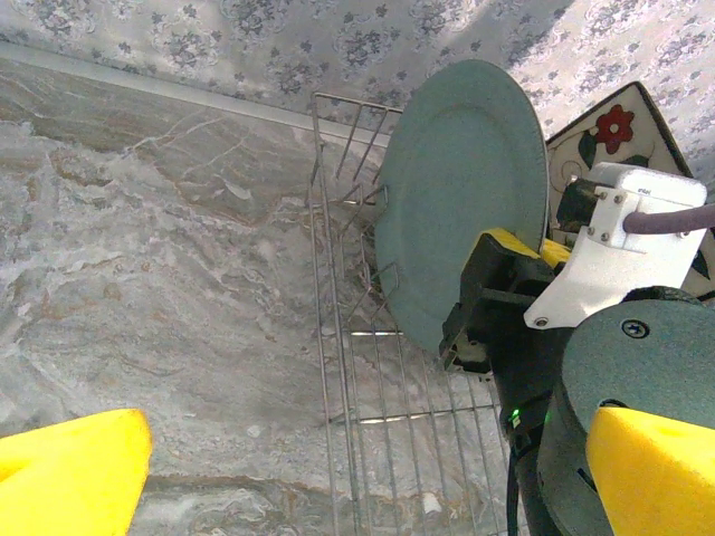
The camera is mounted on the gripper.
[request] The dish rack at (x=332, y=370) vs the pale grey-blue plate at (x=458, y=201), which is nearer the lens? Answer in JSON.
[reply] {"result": "pale grey-blue plate"}
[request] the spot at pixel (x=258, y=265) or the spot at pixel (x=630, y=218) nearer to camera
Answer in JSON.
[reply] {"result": "spot at pixel (x=630, y=218)"}
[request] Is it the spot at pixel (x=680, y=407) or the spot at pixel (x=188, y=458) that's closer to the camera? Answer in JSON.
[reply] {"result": "spot at pixel (x=680, y=407)"}
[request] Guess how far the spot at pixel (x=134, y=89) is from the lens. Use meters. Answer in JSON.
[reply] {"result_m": 0.449}
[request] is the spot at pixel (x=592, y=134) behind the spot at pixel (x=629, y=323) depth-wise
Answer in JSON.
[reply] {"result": true}
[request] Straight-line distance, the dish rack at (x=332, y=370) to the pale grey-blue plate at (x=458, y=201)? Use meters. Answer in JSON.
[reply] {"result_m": 0.199}
